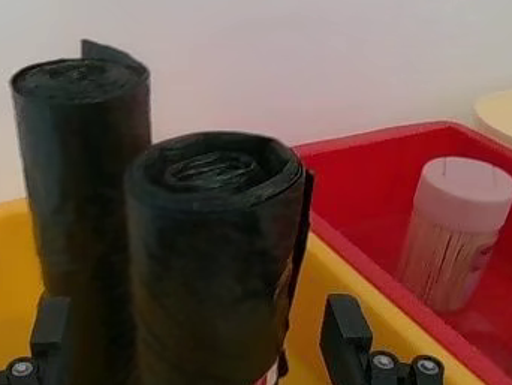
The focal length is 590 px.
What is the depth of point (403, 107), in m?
0.507
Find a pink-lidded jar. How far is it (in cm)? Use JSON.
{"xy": [464, 198], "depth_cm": 30.8}
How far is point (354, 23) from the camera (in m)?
0.440
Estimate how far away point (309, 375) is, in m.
0.311
